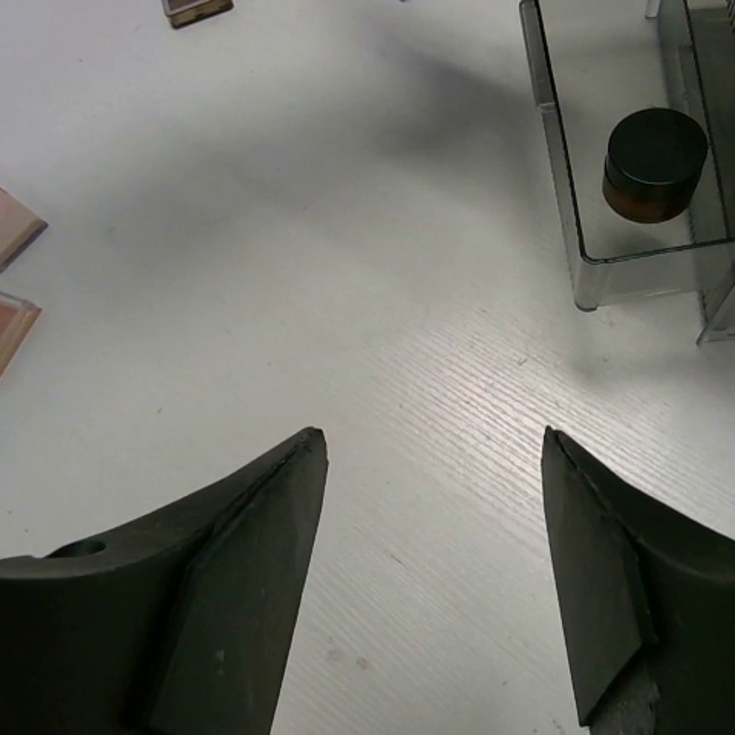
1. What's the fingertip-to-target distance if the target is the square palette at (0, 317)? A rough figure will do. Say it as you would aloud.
three hundred ninety-one millimetres
